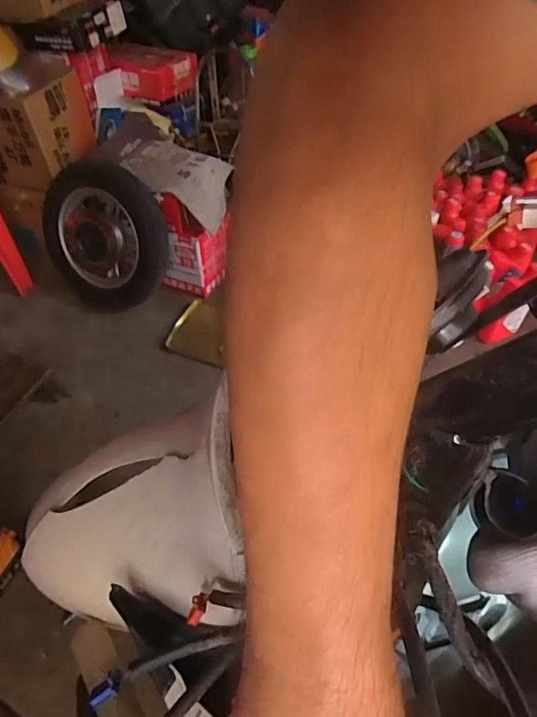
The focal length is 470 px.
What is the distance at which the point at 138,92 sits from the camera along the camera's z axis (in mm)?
1771

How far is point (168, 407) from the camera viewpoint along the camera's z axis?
4.012 ft

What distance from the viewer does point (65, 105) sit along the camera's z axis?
146.2 cm

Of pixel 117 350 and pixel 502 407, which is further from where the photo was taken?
pixel 117 350

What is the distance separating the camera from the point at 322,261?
136 mm

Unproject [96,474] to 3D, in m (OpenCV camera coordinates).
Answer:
(-0.170, 0.115, 0.467)

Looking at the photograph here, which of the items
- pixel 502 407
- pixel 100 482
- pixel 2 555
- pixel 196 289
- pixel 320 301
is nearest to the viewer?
pixel 320 301

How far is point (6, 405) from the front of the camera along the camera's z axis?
1030 mm

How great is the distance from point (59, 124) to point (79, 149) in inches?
4.18

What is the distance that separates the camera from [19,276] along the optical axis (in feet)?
4.775

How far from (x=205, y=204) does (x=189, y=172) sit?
9.9 cm

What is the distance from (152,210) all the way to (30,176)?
18.38 inches

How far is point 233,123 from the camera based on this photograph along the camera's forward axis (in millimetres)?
1690

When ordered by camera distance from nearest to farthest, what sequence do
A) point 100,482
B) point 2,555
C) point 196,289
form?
1. point 100,482
2. point 2,555
3. point 196,289

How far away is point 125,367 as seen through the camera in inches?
50.39

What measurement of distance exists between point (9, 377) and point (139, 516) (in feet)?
2.764

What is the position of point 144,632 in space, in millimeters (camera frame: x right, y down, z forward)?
(-96, 212, 366)

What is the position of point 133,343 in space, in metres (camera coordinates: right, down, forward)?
(-0.385, -0.043, 1.345)

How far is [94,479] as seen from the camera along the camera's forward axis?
18.11 inches

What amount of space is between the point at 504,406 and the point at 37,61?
67.98 inches

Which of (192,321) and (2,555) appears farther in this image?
(192,321)

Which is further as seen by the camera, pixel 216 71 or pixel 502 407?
pixel 216 71

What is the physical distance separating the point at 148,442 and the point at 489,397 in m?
0.351
